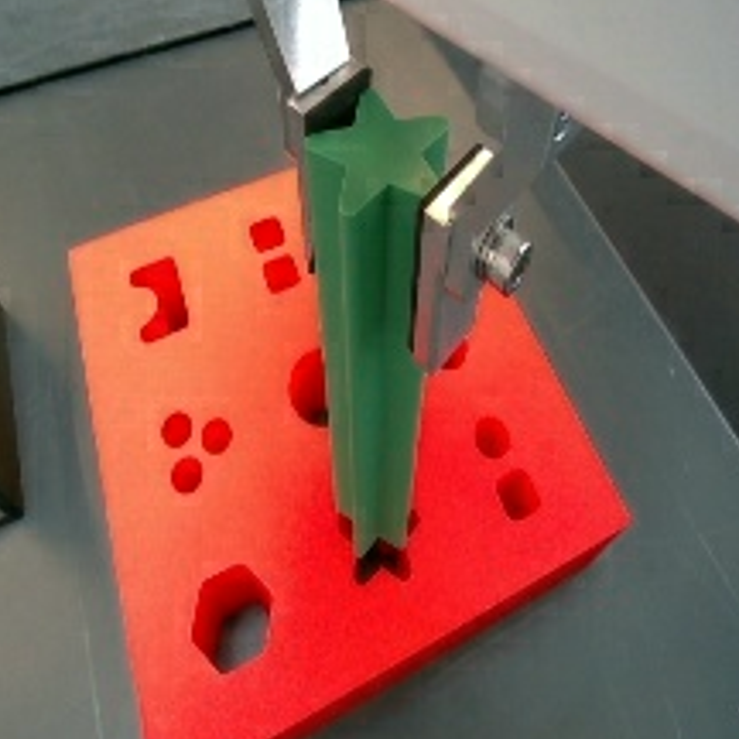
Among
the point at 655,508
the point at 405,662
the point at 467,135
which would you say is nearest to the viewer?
the point at 405,662

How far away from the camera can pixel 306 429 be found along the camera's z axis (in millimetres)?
265

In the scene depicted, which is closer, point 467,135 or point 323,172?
point 323,172

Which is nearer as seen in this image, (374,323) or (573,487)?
(374,323)

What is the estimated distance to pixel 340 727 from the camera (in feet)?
0.836

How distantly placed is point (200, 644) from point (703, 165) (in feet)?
0.755

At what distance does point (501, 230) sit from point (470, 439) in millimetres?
166

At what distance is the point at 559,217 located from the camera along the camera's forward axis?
0.407 meters

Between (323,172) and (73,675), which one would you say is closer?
(323,172)

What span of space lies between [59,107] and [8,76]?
47 millimetres

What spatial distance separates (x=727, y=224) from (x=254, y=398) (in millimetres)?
281

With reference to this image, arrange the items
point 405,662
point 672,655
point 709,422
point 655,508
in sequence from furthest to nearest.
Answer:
1. point 709,422
2. point 655,508
3. point 672,655
4. point 405,662

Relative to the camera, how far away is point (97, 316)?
28.6 cm

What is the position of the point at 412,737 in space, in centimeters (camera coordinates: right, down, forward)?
(2.1, 13.5, 25.5)

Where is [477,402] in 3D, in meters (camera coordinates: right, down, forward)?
(0.056, 0.013, 0.278)

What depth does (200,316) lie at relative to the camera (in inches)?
11.41

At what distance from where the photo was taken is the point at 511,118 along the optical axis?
0.097 metres

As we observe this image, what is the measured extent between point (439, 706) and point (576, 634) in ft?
0.261

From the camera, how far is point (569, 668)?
0.895ft

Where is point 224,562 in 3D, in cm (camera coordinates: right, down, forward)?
(-6.5, 6.5, 23.6)

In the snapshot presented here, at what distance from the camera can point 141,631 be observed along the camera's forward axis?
8.70 inches

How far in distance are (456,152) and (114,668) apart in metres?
0.353

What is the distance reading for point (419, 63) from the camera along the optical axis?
47.3 cm
